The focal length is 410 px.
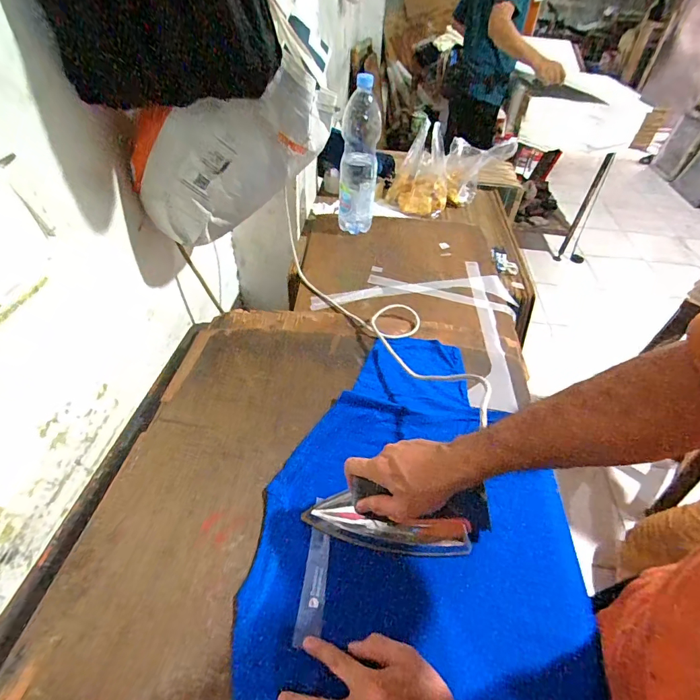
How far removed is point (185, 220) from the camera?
2.052 feet

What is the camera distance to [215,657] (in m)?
0.43

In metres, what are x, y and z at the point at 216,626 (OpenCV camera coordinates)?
(-0.146, 0.303, 0.452)

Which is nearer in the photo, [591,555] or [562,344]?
[591,555]

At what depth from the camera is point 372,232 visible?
3.496 feet

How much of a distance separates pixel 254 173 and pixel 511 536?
59.8 cm

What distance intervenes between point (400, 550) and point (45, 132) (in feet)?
2.08

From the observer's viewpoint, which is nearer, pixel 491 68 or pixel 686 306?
pixel 686 306

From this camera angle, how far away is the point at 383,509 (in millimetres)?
462

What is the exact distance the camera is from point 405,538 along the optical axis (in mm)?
518

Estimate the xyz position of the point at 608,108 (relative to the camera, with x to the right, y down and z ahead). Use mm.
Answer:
(1148, -1071, 1833)

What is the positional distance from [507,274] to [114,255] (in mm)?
827

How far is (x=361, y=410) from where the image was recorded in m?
0.66

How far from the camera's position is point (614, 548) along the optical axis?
4.311 ft

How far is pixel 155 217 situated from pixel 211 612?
1.800 ft

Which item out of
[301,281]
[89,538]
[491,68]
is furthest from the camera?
[491,68]

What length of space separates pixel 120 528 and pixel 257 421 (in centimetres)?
22.8

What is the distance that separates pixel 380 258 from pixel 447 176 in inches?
19.83

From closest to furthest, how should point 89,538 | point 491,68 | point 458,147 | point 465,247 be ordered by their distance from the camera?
point 89,538, point 465,247, point 458,147, point 491,68

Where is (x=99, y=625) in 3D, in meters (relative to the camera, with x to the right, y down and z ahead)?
(-0.268, 0.296, 0.443)

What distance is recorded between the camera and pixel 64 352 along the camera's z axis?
1.765ft

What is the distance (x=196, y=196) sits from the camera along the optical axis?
1.964ft

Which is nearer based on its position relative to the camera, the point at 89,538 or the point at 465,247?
the point at 89,538
